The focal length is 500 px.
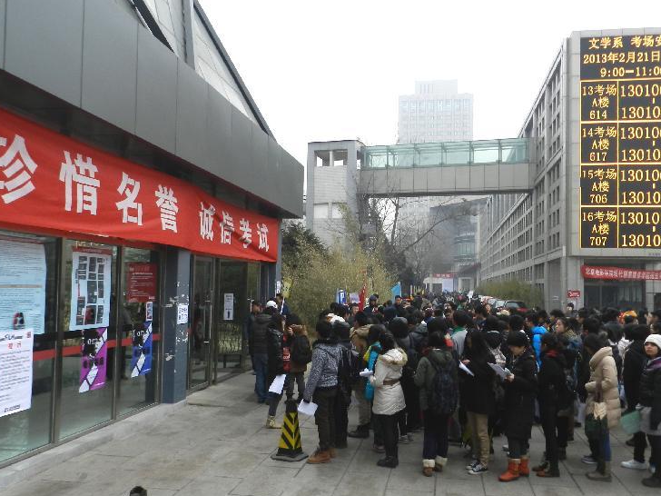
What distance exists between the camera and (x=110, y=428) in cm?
756

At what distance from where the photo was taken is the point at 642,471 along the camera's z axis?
6.14 meters

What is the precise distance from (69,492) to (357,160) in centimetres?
3507

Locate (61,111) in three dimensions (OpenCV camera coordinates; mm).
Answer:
(-3084, -1566, 6000)

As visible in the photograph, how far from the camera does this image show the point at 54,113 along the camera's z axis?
608 centimetres

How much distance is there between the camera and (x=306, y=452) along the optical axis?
6.91 meters

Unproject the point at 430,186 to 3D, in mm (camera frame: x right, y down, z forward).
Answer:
(7335, -4454, 36430)

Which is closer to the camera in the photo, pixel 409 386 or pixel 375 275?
pixel 409 386

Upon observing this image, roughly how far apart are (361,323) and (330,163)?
31.0m

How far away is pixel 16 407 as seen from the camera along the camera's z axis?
5932mm

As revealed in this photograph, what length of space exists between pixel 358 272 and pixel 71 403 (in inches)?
565

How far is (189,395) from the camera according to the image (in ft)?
33.2

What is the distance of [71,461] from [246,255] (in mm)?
6303

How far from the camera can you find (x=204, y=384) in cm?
1093

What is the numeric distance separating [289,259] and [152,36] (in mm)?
17465

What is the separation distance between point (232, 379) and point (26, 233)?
684 centimetres

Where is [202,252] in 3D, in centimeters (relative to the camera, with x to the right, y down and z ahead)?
(-248, 9, 1000)

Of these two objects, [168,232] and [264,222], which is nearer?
[168,232]

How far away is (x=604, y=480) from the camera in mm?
5763

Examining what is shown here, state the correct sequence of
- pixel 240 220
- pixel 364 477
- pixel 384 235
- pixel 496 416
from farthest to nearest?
pixel 384 235 > pixel 240 220 > pixel 496 416 > pixel 364 477

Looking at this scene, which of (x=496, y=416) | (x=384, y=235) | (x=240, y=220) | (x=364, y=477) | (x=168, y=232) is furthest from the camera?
(x=384, y=235)

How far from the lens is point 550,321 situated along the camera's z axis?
1045 centimetres

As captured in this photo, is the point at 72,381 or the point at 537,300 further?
the point at 537,300
